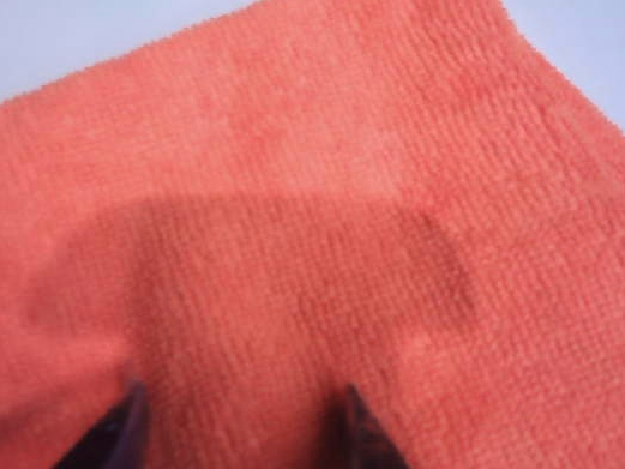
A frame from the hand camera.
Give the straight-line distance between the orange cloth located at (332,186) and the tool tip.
0.045 meters
